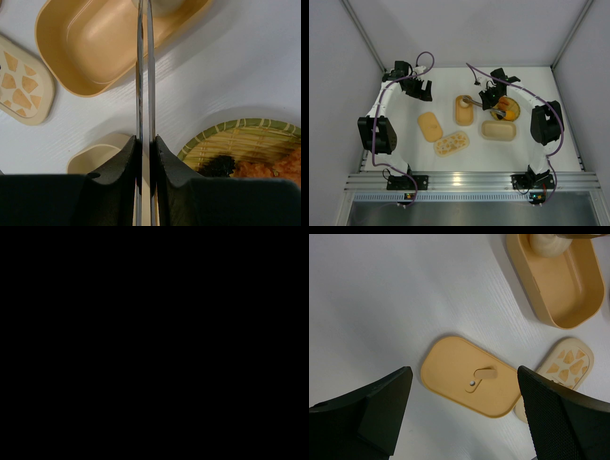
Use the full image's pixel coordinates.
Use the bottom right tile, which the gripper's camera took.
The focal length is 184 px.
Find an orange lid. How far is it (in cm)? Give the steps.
Location: (471, 377)
Endpoints: (458, 403), (487, 352)
Span in the image = sqrt((487 - 458)^2 + (403 - 352)^2) = 59 px
Actual span ≈ 10.3 cm
Distance from the camera = focal length * actual span / span in the image = 184 * 10.3 / 59 = 32.1 cm
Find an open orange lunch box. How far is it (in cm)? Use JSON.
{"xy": [565, 286], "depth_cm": 31.0}
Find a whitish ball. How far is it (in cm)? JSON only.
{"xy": [547, 244], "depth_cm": 24.7}
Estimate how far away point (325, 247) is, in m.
0.230
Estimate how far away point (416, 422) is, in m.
0.316
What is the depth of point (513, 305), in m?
0.301
